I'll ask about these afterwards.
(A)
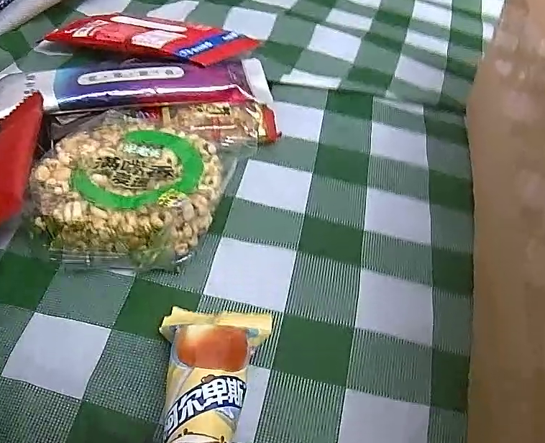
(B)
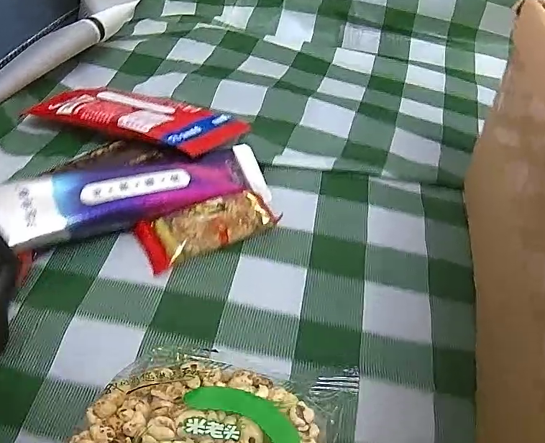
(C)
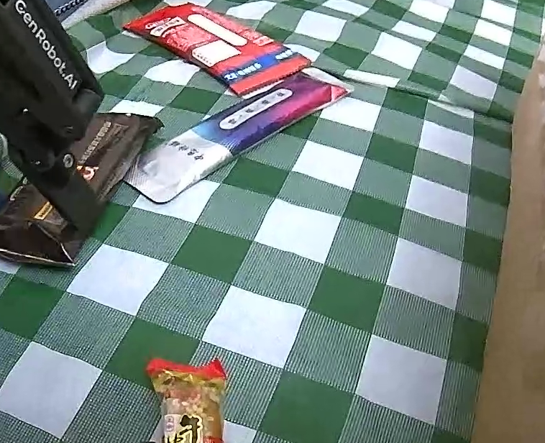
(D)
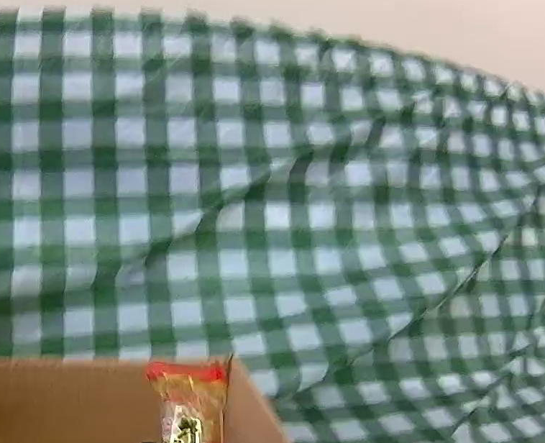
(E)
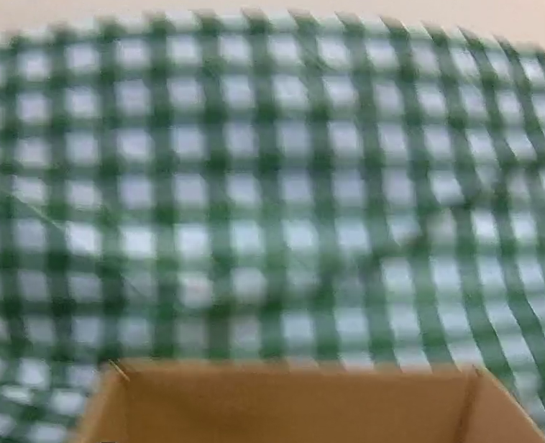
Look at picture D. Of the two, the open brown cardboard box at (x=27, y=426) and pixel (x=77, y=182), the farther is pixel (x=77, y=182).
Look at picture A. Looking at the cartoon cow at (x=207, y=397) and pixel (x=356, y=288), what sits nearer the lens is the cartoon cow at (x=207, y=397).
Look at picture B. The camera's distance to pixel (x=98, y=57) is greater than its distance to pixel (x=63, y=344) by 19.8 cm.
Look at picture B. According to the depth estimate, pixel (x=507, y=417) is 16.9 cm from the camera.
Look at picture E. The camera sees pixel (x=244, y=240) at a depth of 60.7 cm.
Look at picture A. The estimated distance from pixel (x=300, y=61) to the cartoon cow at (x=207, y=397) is 26.9 cm.
